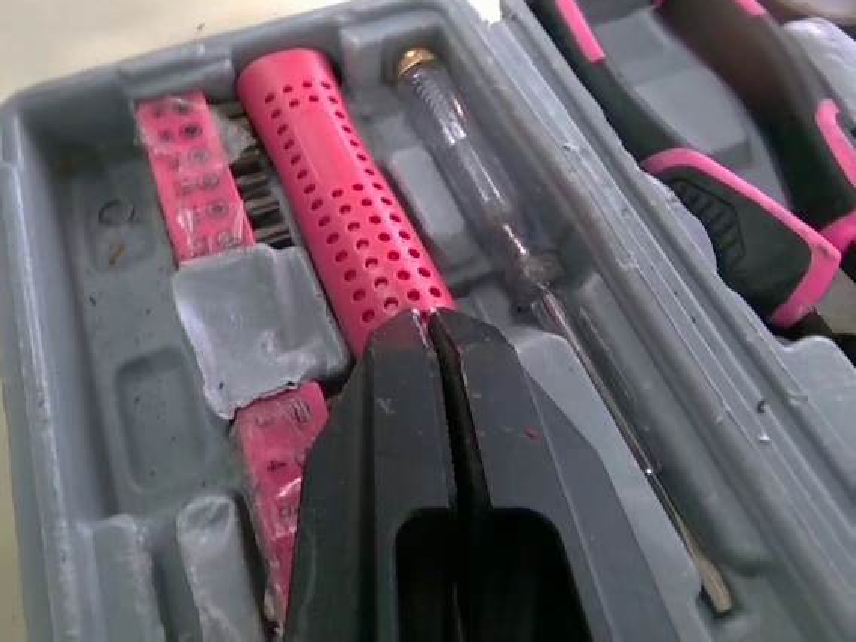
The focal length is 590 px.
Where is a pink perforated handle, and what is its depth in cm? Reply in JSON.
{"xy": [344, 220], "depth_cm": 11.7}
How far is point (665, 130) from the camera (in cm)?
13.2
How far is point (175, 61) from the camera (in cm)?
13.8
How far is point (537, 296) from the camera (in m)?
0.119
